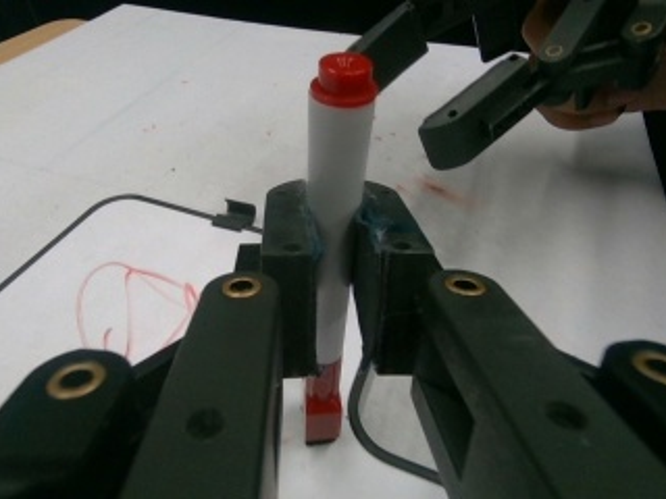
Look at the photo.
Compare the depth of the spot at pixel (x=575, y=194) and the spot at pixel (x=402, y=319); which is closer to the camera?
the spot at pixel (x=402, y=319)
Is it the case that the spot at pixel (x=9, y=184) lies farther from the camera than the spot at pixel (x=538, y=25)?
yes
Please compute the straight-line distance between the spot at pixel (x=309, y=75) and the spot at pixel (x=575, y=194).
22 centimeters
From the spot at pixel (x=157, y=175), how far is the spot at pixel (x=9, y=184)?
8 centimeters
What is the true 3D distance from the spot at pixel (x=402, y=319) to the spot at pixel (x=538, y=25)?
18 centimeters
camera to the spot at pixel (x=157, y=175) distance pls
26 centimeters
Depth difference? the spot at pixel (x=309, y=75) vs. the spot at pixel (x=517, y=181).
10 centimeters
